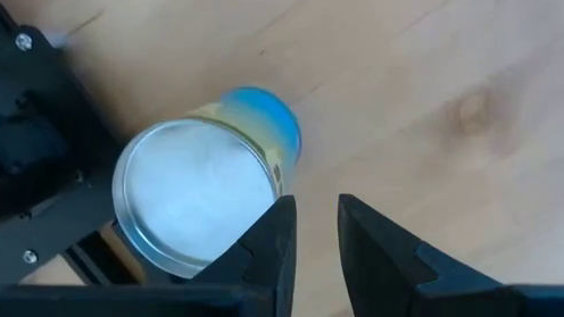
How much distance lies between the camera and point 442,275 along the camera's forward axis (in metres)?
0.062

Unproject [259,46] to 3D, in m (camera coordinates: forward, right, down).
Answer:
(0.220, -0.013, -0.068)

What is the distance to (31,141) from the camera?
203 mm

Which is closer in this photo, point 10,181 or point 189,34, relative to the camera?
point 10,181

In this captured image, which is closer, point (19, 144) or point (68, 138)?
point (19, 144)

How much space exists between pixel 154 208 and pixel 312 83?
0.385ft

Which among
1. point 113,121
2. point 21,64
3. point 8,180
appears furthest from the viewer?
point 113,121

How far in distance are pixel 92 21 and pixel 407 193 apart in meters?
0.230

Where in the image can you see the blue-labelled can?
[201, 194]

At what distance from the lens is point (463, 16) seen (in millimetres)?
198

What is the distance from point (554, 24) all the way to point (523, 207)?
10.6 centimetres

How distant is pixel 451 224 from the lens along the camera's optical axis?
23.6cm

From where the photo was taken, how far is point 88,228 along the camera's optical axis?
245 millimetres

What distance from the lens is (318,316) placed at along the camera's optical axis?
274 millimetres

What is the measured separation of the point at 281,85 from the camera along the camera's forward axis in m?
0.226

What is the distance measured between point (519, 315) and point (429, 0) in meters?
0.200

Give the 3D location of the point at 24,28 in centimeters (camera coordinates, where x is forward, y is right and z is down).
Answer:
(21.7, -15.6, -7.9)

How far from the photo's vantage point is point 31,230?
24.5 cm
